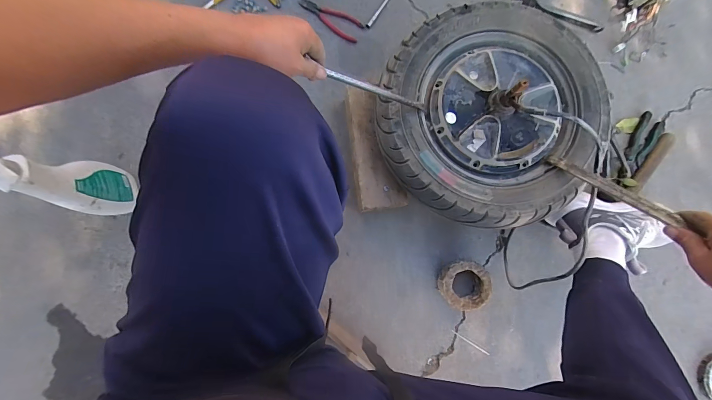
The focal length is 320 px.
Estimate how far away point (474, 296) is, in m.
0.637
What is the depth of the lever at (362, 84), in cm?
46.4
